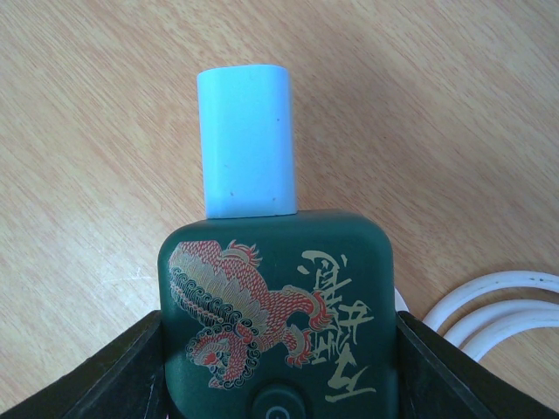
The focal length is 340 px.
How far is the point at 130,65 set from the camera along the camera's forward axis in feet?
0.556

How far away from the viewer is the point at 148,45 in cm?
16.8

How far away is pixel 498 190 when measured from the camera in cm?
15.4

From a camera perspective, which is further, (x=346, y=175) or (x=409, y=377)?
(x=346, y=175)

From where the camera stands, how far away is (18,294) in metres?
0.180

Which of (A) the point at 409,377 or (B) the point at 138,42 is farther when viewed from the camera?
(B) the point at 138,42

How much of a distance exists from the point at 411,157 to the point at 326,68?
0.188 ft

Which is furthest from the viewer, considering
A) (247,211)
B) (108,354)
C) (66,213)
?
(66,213)

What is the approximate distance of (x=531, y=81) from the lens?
151 mm

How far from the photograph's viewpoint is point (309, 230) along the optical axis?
7.8cm

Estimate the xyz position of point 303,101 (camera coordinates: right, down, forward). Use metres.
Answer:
(0.013, -0.050, 0.162)

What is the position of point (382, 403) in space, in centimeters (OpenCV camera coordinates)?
(2.4, 4.4, 7.7)

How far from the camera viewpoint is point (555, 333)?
0.505 feet

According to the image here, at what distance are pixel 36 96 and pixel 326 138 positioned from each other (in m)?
0.150

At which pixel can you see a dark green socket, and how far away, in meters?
(271, 296), 0.078 meters

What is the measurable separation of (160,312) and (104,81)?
0.439 feet

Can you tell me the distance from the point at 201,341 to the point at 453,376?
53 millimetres

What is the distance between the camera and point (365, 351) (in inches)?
3.02

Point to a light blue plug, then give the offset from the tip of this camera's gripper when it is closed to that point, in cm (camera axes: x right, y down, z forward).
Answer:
(246, 139), offset (-0.9, -5.2, -0.3)
